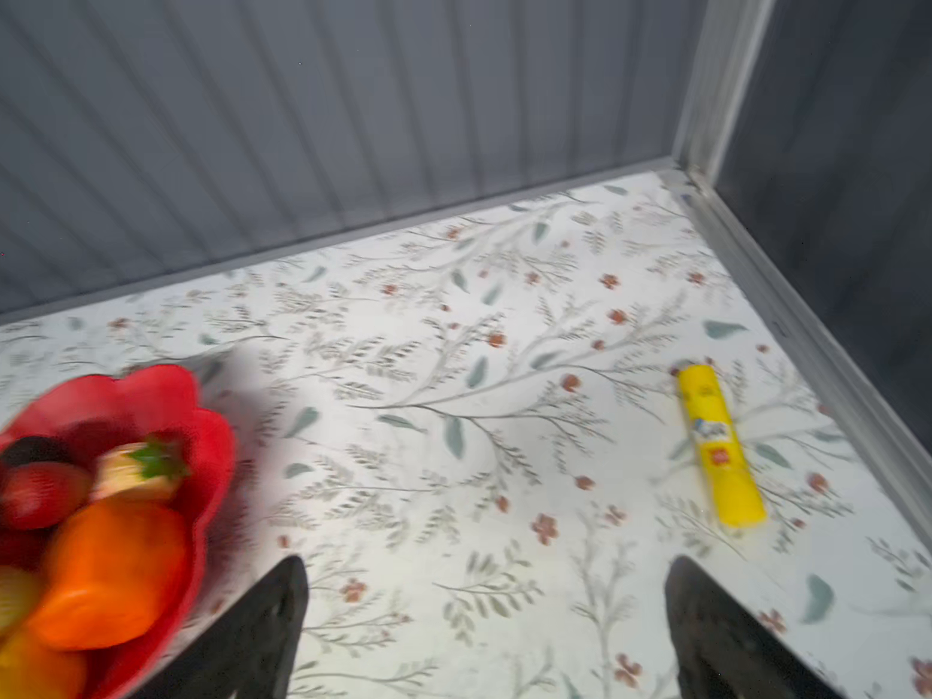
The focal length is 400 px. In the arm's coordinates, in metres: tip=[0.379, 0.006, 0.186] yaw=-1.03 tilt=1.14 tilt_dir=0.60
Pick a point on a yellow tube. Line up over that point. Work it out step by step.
Yellow tube: pixel (719, 444)
Spot straight below the gripper: (524, 645)
Offset right in the picture ≈ 0.130 m
Offset up in the picture ≈ 0.091 m
Picture right, in the arm's axes = (cos(yaw), sin(yaw)) = (cos(-1.03), sin(-1.03)) = (0.515, -0.857)
Picture up, in the arm's axes = (-sin(yaw), cos(yaw)) = (0.857, 0.515)
Move = offset right × picture right + offset up × picture up = 0.130 × (0.515, -0.857) + 0.091 × (0.857, 0.515) = (0.145, -0.065) m
New position = tip + move = (0.379, 0.006) + (0.145, -0.065) = (0.524, -0.059) m
Distance to move = √(0.145² + (-0.065)²) = 0.159 m
Lined up before moving (within 0.02 m)? 0.159 ≥ 0.02, so no
